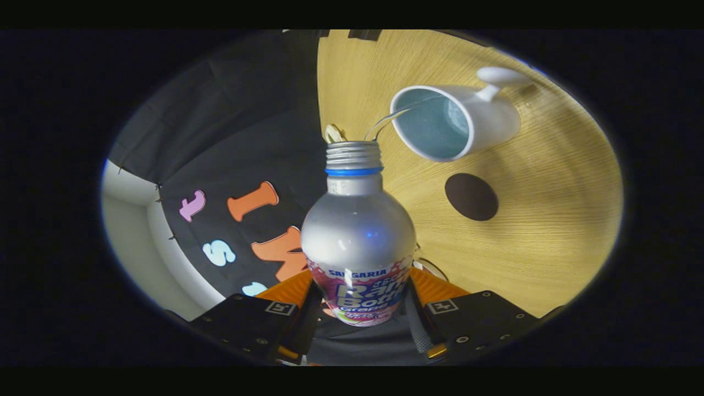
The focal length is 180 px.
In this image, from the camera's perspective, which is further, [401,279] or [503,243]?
[503,243]

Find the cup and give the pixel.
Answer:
(467,117)

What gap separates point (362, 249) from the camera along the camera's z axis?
0.260 ft

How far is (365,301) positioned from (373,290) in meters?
0.014

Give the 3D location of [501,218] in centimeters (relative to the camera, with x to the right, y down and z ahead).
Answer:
(16.4, 1.7, 15.4)

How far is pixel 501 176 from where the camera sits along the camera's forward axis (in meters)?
0.132

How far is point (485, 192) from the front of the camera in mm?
162

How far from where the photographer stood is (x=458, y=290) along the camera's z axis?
0.285ft

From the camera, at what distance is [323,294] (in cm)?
10.8

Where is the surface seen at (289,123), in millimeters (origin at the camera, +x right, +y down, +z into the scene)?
(-276, -391, 644)

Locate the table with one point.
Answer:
(550, 231)

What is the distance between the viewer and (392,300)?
0.346ft

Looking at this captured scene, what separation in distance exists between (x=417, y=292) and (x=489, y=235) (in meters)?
0.163

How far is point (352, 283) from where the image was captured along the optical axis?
86 millimetres

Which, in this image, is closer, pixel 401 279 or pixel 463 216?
pixel 401 279

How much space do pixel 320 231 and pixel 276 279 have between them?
790mm

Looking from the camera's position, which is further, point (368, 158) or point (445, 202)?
point (445, 202)

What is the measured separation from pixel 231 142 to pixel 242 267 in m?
0.640

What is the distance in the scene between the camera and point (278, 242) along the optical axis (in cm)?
68.8

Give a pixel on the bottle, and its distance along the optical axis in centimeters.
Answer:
[357, 236], 8.0 centimeters
